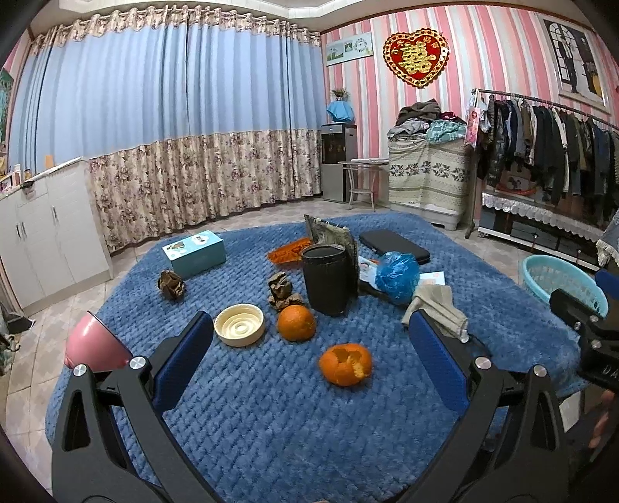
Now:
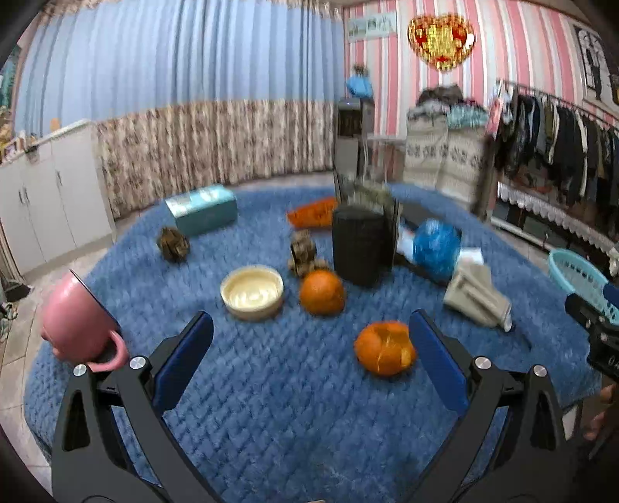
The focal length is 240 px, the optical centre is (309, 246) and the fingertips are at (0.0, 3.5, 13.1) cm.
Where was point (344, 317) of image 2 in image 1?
[314, 341]
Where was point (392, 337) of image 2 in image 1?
[352, 355]
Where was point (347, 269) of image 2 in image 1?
[318, 300]
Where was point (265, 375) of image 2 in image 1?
[250, 389]
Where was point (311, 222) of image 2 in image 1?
[289, 259]
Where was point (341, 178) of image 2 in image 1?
[310, 220]
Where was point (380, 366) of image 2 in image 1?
[339, 379]
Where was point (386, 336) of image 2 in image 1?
[347, 355]
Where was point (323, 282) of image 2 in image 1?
[295, 313]
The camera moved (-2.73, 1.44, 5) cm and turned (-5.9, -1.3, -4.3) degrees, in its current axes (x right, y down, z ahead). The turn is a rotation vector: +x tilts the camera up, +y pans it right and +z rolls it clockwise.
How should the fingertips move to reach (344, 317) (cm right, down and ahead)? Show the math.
In image 1: (314, 341)
Lens distortion: small
With the camera's turn undone = (314, 341) rotated by (5.9, 1.3, 4.3) degrees = (313, 314)
Parallax in x = 313 - 344 = -31 px
Pixels from centre = 313 - 309 = 4 px
Depth = (focal length · move right - pixels from centre · move ahead) / parallax = (240 · (-2.73) - 4 · 5) / (-31) = (-655.2 - 20) / (-31) = -675.2 / (-31) = 21.8 cm
Right of the camera ≈ 3.3 cm
Down from the camera ≈ 6.7 cm
From the fingertips = (right, down, depth) - fingertips = (3.3, 6.7, 21.8) - (0.0, 3.5, 13.1) = (3.3, 3.2, 8.7) cm
Would closing now pinch that exact spot? no
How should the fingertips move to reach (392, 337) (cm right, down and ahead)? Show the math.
In image 1: (352, 355)
Lens distortion: too large to triangulate
Estimated depth ≈ 15.9 cm
Right of the camera ≈ 6.1 cm
Down from the camera ≈ 6.7 cm
From the fingertips = (right, down, depth) - fingertips = (6.1, 6.7, 15.9) - (0.0, 3.5, 13.1) = (6.1, 3.2, 2.8) cm
Would closing now pinch that exact spot? no
